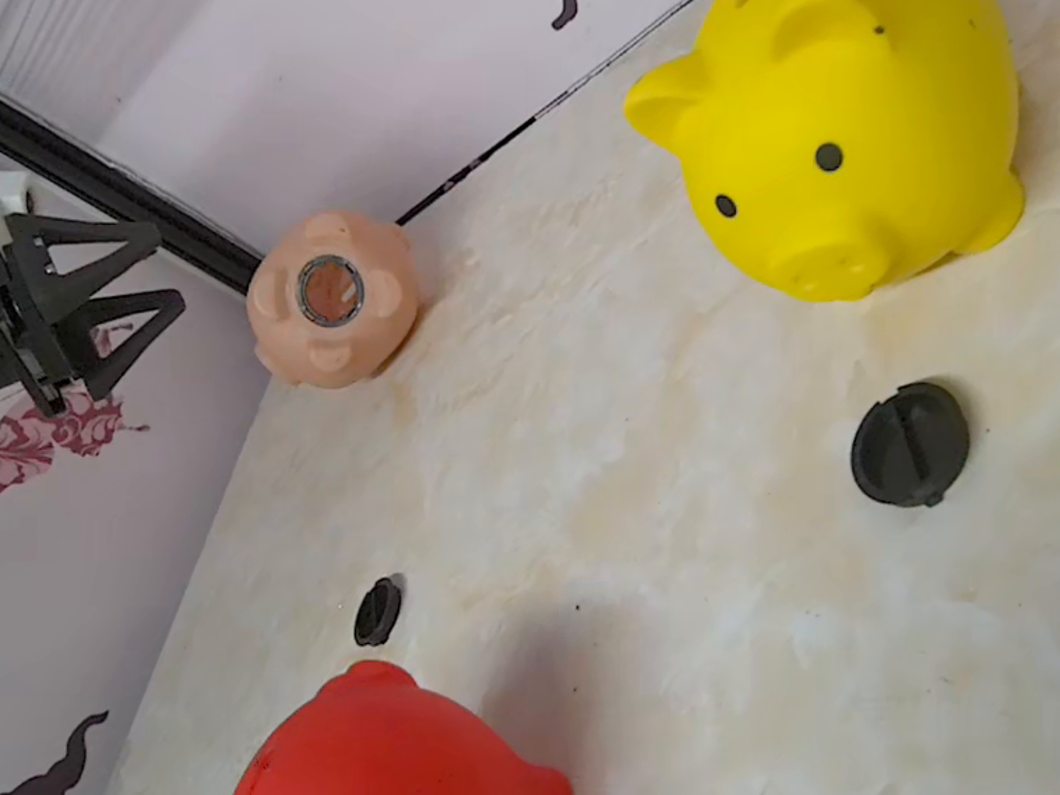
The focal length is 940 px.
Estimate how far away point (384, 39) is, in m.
0.694
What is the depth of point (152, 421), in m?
0.882
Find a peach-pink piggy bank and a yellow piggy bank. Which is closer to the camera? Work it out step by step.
Peach-pink piggy bank: pixel (333, 302), depth ≈ 63.9 cm
Yellow piggy bank: pixel (835, 111), depth ≈ 25.4 cm
Comparison: 25.4 < 63.9
Answer: yellow piggy bank
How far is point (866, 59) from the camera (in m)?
0.248
